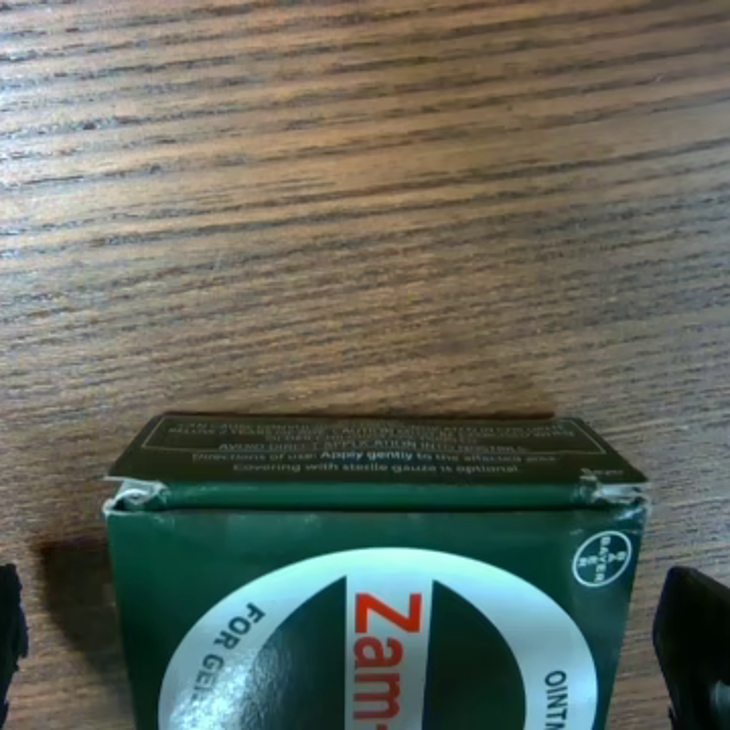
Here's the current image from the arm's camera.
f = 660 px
Q1. How do I reposition the tool tip sideways and up or down so it's aimed at the green box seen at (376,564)?
A1. 0.5 cm right, then 2.0 cm up

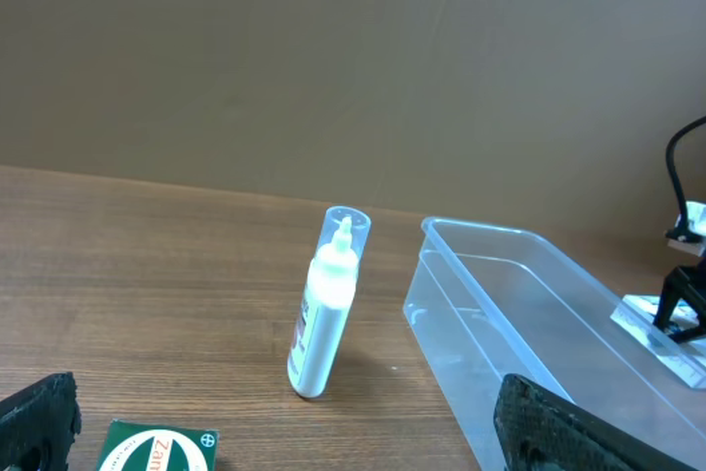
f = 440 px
Q2. How do I reposition the tool tip sideways and up or down so it's aimed at the green pack?
a. 7.3 cm right, then 12.8 cm up
b. 7.3 cm right, then 12.8 cm down
c. 7.3 cm left, then 12.8 cm up
d. 7.3 cm left, then 12.8 cm down
A2. d. 7.3 cm left, then 12.8 cm down

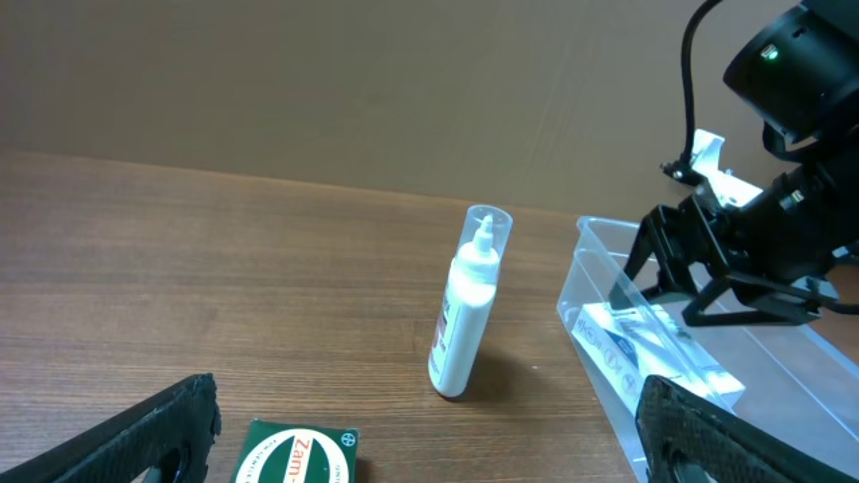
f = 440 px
Q3. How do I reposition the tool tip sideways and up or down so it's aimed at the green pack?
a. 7.1 cm left, then 12.8 cm up
b. 7.1 cm right, then 12.8 cm up
c. 7.1 cm right, then 12.8 cm down
d. 7.1 cm left, then 12.8 cm down
A3. d. 7.1 cm left, then 12.8 cm down

